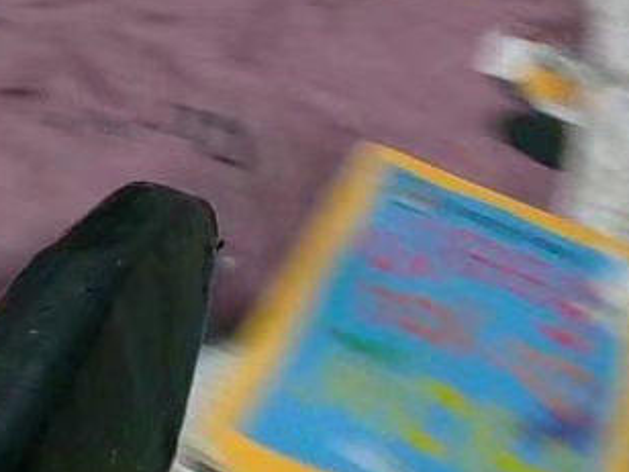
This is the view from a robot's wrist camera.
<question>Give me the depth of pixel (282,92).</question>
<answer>419 millimetres</answer>
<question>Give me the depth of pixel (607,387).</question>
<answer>345 millimetres</answer>
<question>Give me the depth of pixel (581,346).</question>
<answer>358 millimetres</answer>
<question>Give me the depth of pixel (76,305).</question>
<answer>69 millimetres</answer>
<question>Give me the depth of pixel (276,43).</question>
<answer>525 millimetres</answer>
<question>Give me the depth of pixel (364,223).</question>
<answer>390 millimetres</answer>
